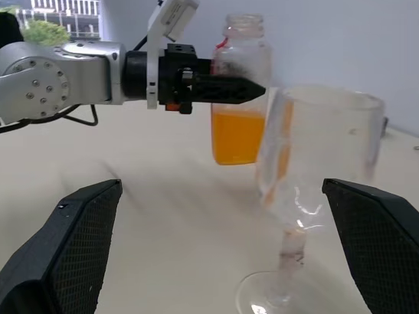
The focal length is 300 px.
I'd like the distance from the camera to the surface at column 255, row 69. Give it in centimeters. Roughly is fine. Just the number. 32
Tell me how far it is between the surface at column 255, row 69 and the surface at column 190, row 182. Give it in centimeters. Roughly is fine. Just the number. 17
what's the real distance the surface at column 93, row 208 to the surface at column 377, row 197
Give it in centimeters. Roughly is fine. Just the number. 7
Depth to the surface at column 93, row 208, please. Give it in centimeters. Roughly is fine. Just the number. 8
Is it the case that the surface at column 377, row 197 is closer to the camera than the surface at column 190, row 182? Yes
